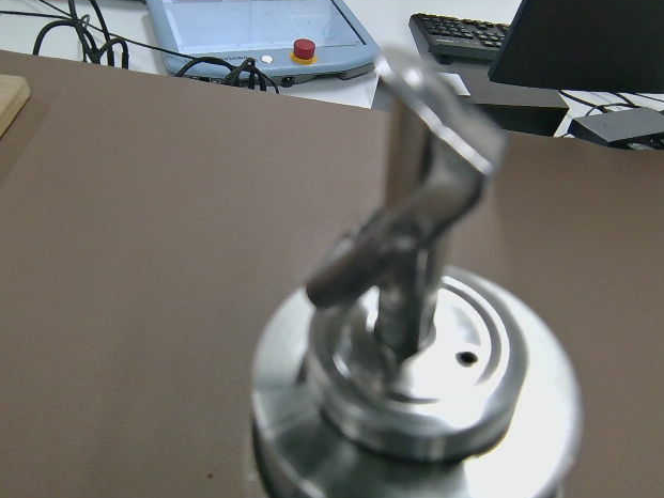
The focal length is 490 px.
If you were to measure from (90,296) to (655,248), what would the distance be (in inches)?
16.91

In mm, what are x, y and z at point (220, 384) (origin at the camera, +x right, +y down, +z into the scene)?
(-62, 75, 275)

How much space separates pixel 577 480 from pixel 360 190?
24.3cm

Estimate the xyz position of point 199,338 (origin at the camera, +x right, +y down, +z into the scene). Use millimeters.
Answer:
(-78, 53, 292)

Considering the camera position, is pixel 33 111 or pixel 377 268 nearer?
pixel 377 268

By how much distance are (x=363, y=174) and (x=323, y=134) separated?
0.06 meters

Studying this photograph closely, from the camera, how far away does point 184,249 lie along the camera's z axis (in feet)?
1.09

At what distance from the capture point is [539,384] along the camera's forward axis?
159 mm

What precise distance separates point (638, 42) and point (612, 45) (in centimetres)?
2.7

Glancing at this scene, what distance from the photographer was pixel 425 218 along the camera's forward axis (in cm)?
11.5

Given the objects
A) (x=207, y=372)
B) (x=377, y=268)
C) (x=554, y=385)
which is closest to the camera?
(x=377, y=268)

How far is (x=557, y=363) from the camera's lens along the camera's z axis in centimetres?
16.8

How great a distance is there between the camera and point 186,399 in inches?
10.50

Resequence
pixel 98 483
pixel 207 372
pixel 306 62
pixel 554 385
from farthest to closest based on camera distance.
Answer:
pixel 306 62, pixel 207 372, pixel 98 483, pixel 554 385

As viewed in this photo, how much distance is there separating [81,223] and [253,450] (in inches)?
9.54

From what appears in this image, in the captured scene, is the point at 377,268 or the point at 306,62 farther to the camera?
the point at 306,62

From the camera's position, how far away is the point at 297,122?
1.450ft

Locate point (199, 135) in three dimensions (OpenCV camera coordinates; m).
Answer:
(-0.110, -0.095, 0.410)

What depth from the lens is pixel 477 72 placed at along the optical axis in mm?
633

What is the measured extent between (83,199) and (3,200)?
0.05 m

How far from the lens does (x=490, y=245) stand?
380 mm

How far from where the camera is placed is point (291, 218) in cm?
36.6

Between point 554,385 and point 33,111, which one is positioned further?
point 33,111
